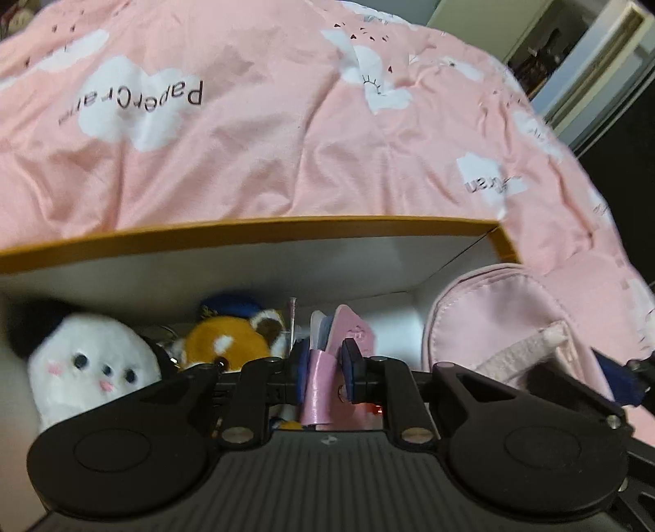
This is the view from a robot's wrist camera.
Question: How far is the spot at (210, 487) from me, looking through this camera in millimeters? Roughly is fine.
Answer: 43

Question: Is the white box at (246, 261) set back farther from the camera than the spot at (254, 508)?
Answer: yes

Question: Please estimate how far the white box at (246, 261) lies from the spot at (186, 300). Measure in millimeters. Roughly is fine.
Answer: 45

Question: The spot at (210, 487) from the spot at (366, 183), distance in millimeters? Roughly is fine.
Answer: 267

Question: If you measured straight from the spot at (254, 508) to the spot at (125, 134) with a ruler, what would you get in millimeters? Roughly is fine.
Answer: 274

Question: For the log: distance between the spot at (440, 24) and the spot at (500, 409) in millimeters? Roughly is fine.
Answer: 2016

